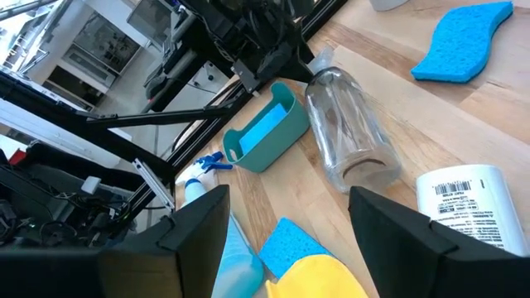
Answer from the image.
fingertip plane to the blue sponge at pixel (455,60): 23 cm
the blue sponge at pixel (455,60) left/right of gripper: right
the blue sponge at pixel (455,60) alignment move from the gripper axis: right by 21 cm, up by 4 cm
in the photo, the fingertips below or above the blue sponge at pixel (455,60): below
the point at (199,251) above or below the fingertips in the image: below
